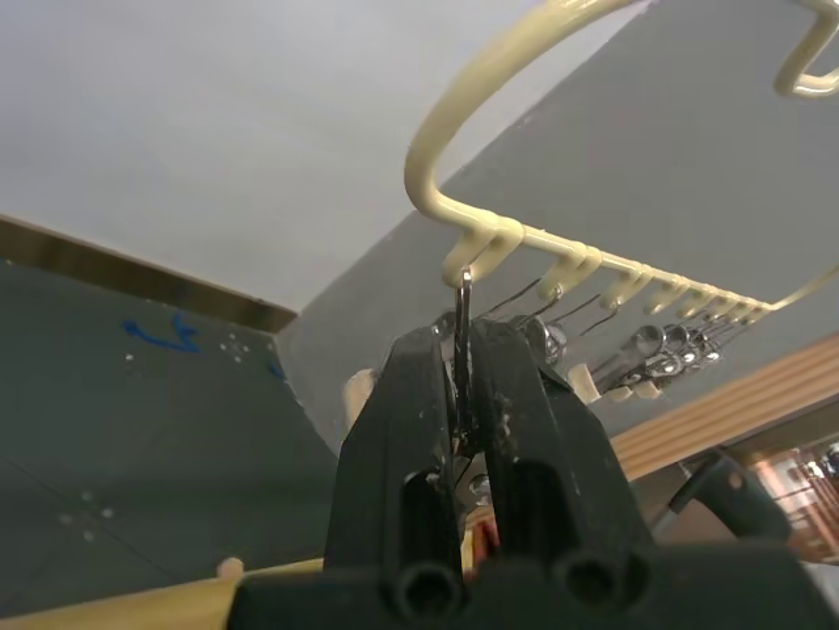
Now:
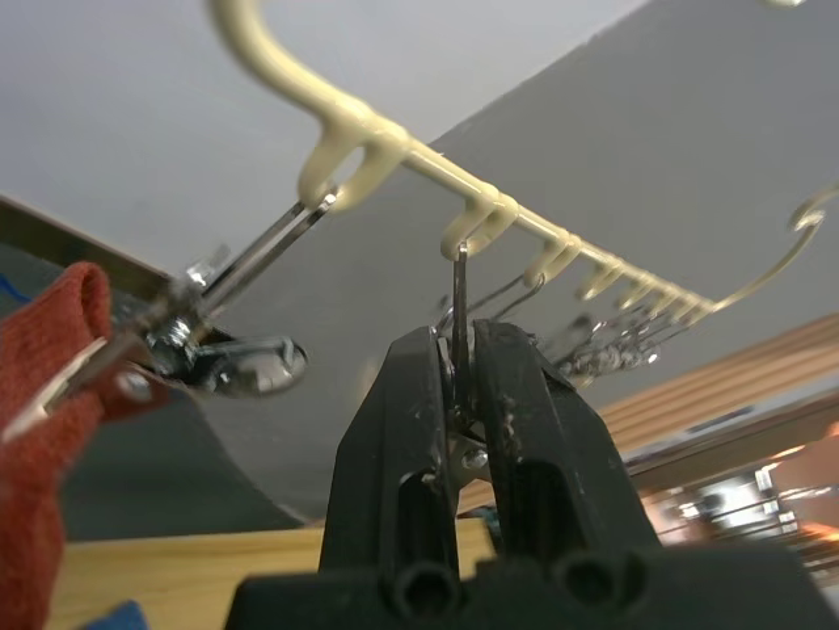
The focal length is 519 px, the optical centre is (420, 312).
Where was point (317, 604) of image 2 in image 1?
on the gripper
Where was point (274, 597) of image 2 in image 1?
on the gripper
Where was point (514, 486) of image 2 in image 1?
on the gripper
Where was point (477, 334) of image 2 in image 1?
on the gripper
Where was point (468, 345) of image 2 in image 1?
on the gripper
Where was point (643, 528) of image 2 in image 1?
on the gripper
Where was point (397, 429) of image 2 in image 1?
on the gripper
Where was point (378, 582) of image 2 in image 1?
on the gripper
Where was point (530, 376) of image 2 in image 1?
on the gripper
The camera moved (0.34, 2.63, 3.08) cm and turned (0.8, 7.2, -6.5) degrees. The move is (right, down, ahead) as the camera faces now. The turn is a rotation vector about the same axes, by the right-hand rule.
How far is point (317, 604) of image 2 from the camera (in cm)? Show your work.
Match in image 1: it moves with the camera, so can't triangulate
Depth ≈ 4.8 cm
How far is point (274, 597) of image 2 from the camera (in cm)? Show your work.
Match in image 1: it moves with the camera, so can't triangulate
Depth ≈ 4.9 cm
